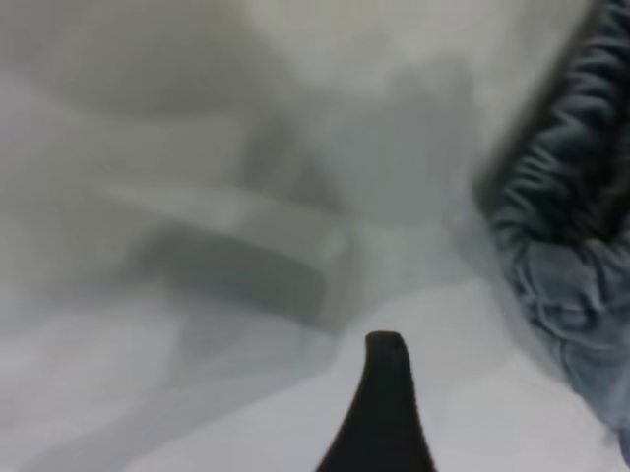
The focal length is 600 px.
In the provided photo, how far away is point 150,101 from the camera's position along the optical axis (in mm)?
112

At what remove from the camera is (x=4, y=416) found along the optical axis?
123 mm

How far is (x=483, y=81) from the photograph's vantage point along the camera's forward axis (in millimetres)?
160

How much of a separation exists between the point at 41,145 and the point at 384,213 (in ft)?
0.278

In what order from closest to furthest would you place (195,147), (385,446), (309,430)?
1. (385,446)
2. (195,147)
3. (309,430)

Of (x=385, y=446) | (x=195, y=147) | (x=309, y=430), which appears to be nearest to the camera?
(x=385, y=446)

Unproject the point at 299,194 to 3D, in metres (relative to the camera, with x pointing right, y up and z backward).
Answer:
(-0.005, 0.011, -0.141)

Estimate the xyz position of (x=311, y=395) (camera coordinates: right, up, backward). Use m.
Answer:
(-0.003, -0.043, -0.170)

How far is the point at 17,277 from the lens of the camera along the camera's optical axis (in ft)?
0.369

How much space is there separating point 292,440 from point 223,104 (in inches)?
3.90

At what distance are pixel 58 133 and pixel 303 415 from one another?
10.3 centimetres

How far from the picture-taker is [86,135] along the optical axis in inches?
4.27

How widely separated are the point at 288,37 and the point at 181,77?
24 millimetres

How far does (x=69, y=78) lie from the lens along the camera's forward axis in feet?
0.336

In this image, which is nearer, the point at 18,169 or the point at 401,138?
the point at 18,169

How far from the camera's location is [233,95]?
0.121 m

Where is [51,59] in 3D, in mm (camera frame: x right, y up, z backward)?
(-44, 30, -100)

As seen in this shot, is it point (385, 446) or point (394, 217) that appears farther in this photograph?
point (394, 217)

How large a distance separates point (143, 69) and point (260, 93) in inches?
0.98

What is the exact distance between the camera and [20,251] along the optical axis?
11.1 centimetres

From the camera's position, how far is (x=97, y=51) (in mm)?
103

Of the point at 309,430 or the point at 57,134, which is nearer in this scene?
the point at 57,134
